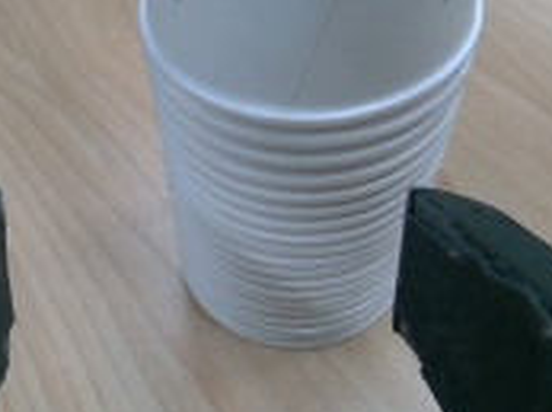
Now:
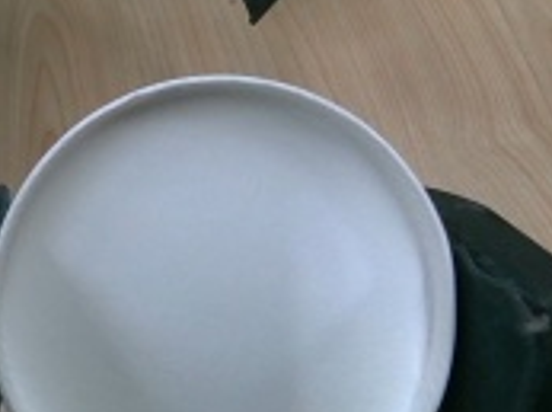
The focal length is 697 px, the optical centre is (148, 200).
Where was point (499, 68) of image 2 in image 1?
out of view
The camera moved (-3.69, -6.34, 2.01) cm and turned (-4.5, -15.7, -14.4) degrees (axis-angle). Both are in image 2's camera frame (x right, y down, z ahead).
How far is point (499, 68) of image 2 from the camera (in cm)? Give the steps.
Match in image 1: out of view, so can't triangulate
Depth ~ 29.0 cm
